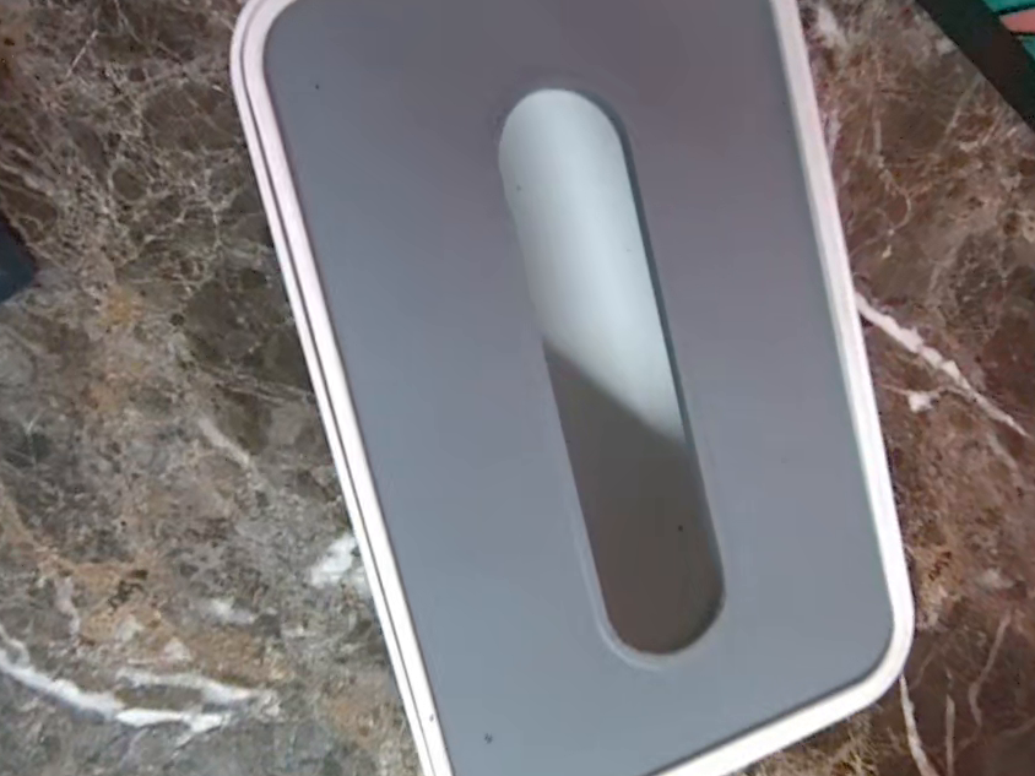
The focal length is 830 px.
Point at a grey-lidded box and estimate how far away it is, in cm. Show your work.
Position in the image: (531, 114)
Edges: (327, 432), (854, 297)
Span in the image = √((854 - 327)² + (432 - 297)²) = 544 px
Physical span ≈ 12.4 cm
Depth = focal length · physical span / span in the image = 830 · 12.4 / 544 = 18.9 cm
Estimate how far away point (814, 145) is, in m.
0.191
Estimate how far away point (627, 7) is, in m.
0.179
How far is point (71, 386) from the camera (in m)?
0.206
